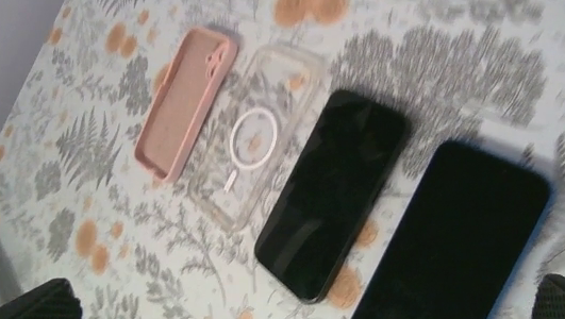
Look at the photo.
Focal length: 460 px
Comparing how far point column 261, row 156 and point column 557, row 306 are from the camera, the farther is point column 261, row 156.
In the real scene, point column 518, row 64 and point column 557, row 306 are separated by 22 centimeters, point to point.
The distance separating point column 61, row 222 and point column 261, row 156 is roughly 31 centimeters.
